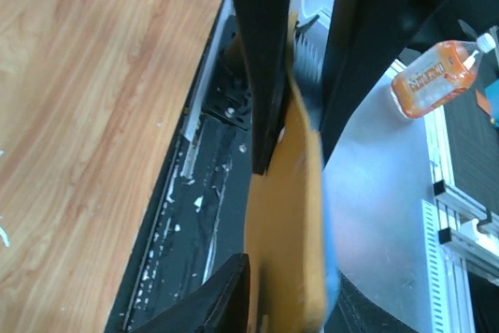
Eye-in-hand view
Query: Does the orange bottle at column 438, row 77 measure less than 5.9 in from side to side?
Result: Yes
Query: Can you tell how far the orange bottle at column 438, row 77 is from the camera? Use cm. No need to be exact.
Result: 76 cm
